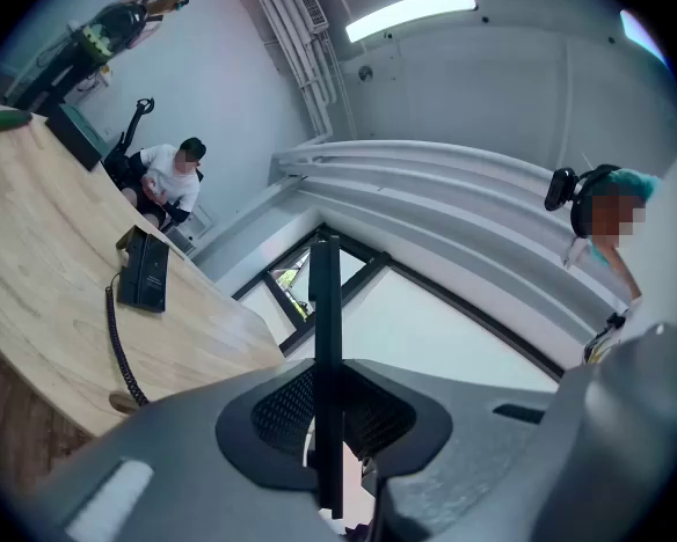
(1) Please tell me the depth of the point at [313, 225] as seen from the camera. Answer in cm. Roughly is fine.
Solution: Around 191 centimeters.
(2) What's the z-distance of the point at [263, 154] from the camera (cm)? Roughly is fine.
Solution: Roughly 210 centimeters.
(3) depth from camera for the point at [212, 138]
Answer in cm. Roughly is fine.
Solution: Its depth is about 159 centimeters.
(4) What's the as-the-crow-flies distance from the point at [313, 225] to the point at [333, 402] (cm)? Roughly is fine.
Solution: ~193 centimeters
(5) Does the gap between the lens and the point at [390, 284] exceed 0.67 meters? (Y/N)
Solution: Y
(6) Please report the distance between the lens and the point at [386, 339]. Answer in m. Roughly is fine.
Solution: That's 1.08 meters.
